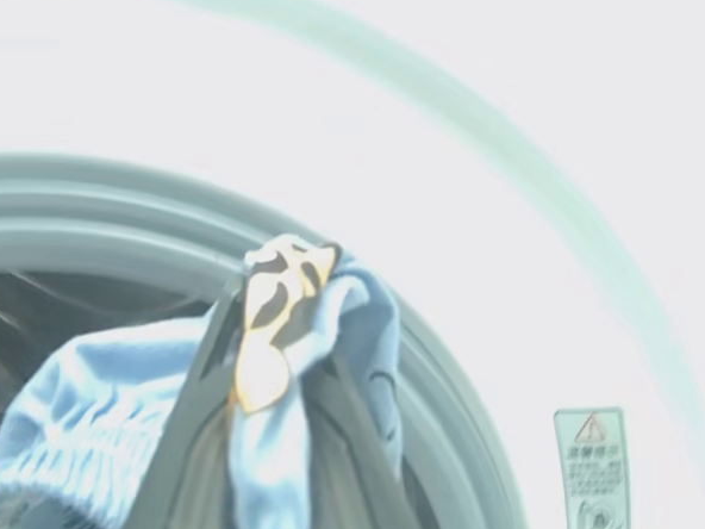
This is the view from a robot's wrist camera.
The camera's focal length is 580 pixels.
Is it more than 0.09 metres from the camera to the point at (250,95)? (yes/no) Yes
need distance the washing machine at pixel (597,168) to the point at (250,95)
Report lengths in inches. 4.5 inches
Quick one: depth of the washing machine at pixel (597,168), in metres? 0.198 metres
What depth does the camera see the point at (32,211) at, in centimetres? 17.0 centimetres
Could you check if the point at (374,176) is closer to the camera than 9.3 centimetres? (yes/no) No
